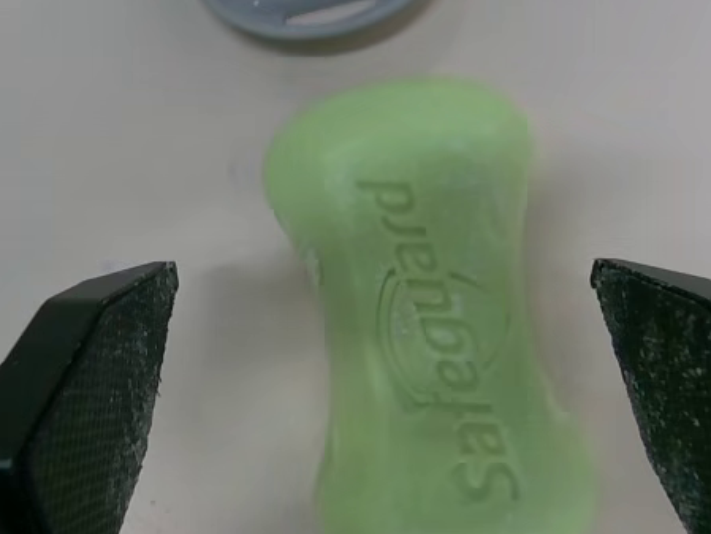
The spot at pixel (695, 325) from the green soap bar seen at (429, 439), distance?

4.1 centimetres.

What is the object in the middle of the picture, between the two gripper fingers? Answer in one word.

Soap

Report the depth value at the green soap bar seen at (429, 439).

9.6 centimetres.

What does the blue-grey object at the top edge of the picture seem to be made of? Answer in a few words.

Smooth, hard plastic

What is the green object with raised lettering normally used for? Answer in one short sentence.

It is used for washing the hands and body.

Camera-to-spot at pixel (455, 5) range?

12.3 centimetres.

